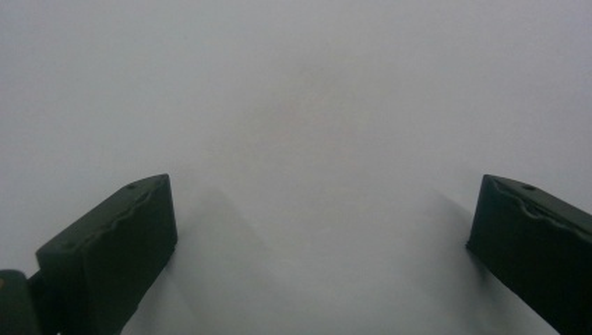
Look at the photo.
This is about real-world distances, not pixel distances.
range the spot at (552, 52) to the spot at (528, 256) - 4.3 in.
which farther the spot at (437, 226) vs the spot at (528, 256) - The spot at (437, 226).
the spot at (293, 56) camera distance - 5.2 in.
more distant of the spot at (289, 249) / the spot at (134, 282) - The spot at (289, 249).
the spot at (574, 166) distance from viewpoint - 4.2 in.
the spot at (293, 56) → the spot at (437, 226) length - 3.5 in.
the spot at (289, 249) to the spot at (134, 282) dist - 1.9 in.
